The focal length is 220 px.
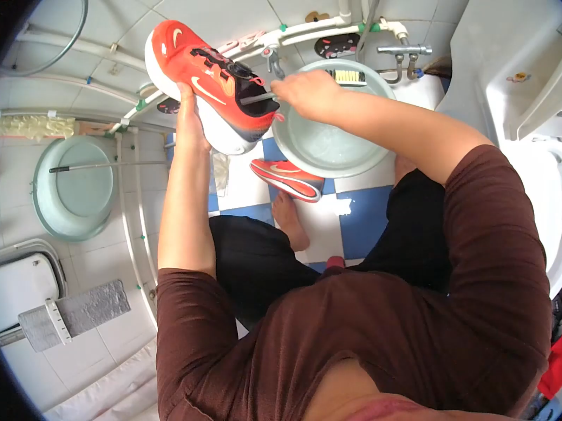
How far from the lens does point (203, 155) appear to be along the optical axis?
329mm

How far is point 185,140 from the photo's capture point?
30.1cm

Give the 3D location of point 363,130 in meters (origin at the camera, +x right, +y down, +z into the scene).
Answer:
(0.107, -0.107, 0.259)

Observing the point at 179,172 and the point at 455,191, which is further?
the point at 179,172

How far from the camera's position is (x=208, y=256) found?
1.105 feet

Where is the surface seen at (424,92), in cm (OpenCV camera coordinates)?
(51.5, -43.8, 57.5)

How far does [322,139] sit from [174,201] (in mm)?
562

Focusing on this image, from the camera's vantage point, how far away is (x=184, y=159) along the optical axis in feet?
1.012

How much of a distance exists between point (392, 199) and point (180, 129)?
408 millimetres

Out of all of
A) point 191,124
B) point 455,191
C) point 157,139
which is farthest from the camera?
point 157,139

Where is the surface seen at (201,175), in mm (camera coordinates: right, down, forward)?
(-129, -55, 329)

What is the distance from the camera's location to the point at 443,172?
205 mm

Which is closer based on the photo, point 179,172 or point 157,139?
point 179,172

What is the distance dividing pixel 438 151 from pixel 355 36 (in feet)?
1.581

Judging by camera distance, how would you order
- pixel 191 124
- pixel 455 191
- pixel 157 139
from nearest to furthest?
1. pixel 455 191
2. pixel 191 124
3. pixel 157 139

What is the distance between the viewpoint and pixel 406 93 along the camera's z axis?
1.976 feet

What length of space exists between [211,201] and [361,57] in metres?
0.816

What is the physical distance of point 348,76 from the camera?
306mm

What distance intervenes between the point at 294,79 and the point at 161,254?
35.5 cm

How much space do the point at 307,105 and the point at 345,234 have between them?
52.0cm

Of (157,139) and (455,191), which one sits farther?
(157,139)

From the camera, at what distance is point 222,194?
0.858 meters

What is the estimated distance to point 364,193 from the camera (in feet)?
2.241
